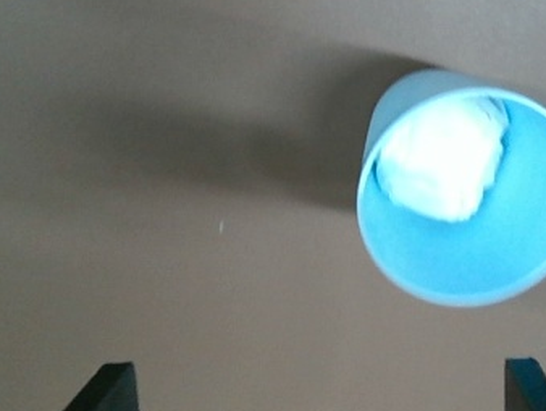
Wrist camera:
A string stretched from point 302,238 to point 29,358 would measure 0.151 m.
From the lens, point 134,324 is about 0.326 m away.
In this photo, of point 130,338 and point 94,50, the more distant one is point 130,338.
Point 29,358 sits 0.339 m from the camera.
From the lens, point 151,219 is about 0.302 m away.
